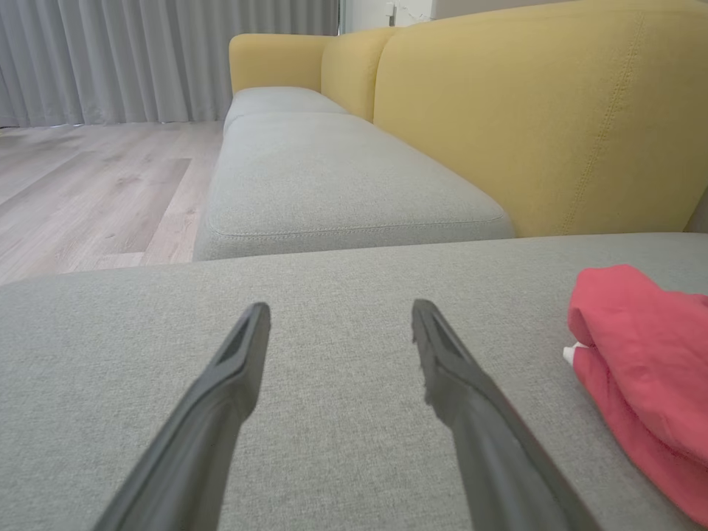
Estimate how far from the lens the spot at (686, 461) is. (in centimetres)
It's roughly 17.3 cm from the lens.
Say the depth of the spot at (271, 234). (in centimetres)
Somewhere near 54.5 cm.
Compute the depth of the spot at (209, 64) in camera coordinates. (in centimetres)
Approximately 316.4 cm.
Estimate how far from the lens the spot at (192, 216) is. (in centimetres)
It's roughly 142.4 cm from the lens.
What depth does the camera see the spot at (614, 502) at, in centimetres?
I'd say 17.7 cm.
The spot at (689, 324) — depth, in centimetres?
The depth is 18.2 cm.
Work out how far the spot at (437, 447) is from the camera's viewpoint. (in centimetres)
Looks like 19.9 cm.
